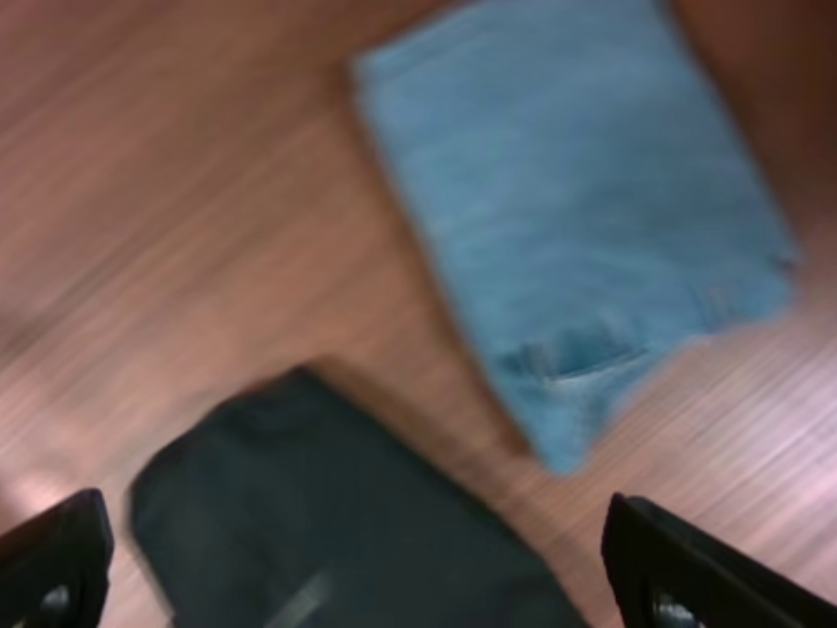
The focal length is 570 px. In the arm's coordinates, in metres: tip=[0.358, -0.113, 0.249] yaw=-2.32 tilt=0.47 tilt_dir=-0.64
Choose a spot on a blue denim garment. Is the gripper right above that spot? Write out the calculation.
Blue denim garment: at (602, 227)
Spot straight below the gripper: (395, 384)
Offset right in the picture ~ 0.117 m
Offset up in the picture ~ 0.092 m
Picture right, in the arm's axes = (cos(yaw), sin(yaw)) = (cos(-2.32), sin(-2.32)) = (-0.681, -0.732)
Picture up, in the arm's axes = (-sin(yaw), cos(yaw)) = (0.732, -0.681)
Move = offset right * picture right + offset up * picture up = 0.117 * (-0.681, -0.732) + 0.092 * (0.732, -0.681) = (-0.012, -0.148) m
Goal = tip + move = (0.358, -0.113) + (-0.012, -0.148) = (0.346, -0.261) m
Length of the move = sqrt((-0.012)**2 + (-0.148)**2) = 0.148 m
Lined up (within 0.02 m)? 0.148 >= 0.02, so no
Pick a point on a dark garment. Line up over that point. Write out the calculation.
Dark garment: at (302, 529)
Spot straight below the gripper: (395, 384)
Offset right in the picture ~ -0.051 m
Offset up in the picture ~ -0.077 m
Picture right, in the arm's axes = (cos(yaw), sin(yaw)) = (cos(-2.32), sin(-2.32)) = (-0.681, -0.732)
Picture up, in the arm's axes = (-sin(yaw), cos(yaw)) = (0.732, -0.681)
Move = offset right * picture right + offset up * picture up = -0.051 * (-0.681, -0.732) + (-0.077) * (0.732, -0.681) = (-0.022, 0.090) m
Goal = tip + move = (0.358, -0.113) + (-0.022, 0.090) = (0.336, -0.023) m
Length of the move = sqrt((-0.022)**2 + 0.090**2) = 0.093 m
Lined up already (within 0.02 m)? 0.093 >= 0.02, so no
